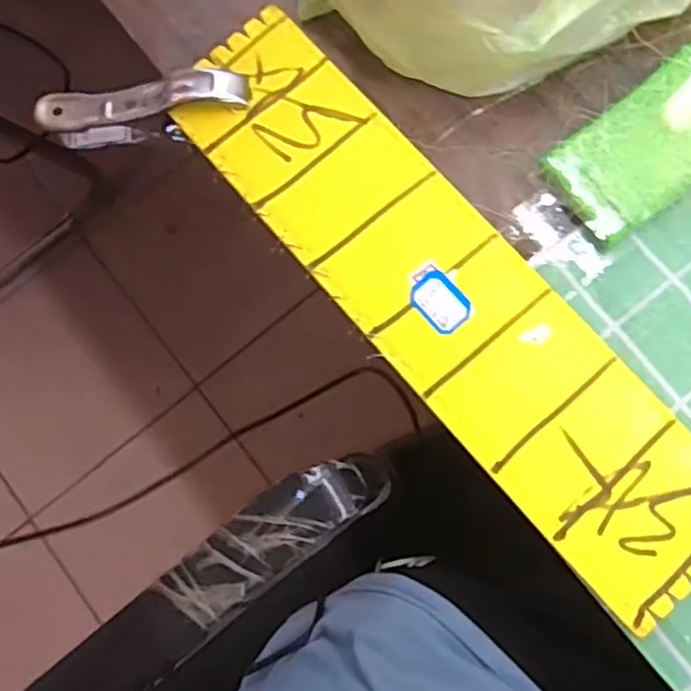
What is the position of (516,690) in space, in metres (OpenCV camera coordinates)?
(0.097, 0.194, 0.379)

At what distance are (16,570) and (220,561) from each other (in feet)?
2.994

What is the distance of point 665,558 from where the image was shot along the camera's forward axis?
11.25 inches

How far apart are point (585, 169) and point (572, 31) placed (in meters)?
0.064

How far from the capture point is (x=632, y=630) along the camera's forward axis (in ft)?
0.930

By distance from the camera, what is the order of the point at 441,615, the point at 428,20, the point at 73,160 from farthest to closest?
the point at 73,160 > the point at 441,615 > the point at 428,20

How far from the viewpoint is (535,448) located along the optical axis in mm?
304

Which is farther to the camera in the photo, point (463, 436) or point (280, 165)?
point (280, 165)

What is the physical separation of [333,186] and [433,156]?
5.4cm

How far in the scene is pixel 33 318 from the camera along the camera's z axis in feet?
3.690

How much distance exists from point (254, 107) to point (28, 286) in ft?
2.969

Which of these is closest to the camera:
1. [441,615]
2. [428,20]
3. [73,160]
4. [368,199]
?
[428,20]

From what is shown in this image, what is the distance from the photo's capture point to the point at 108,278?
111.5cm

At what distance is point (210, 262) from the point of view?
106.7cm

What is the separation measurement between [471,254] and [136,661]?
268 mm

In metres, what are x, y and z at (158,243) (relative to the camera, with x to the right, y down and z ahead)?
(-0.282, -0.158, 1.093)

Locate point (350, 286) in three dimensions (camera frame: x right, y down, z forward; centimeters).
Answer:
(0.3, -2.9, 33.0)

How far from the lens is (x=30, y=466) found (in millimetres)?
1093

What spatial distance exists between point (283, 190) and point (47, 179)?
1.078m

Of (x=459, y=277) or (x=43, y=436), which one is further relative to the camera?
(x=43, y=436)

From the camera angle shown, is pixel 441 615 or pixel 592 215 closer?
pixel 592 215

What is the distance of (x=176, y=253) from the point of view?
108.4 cm

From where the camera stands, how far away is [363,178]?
337mm
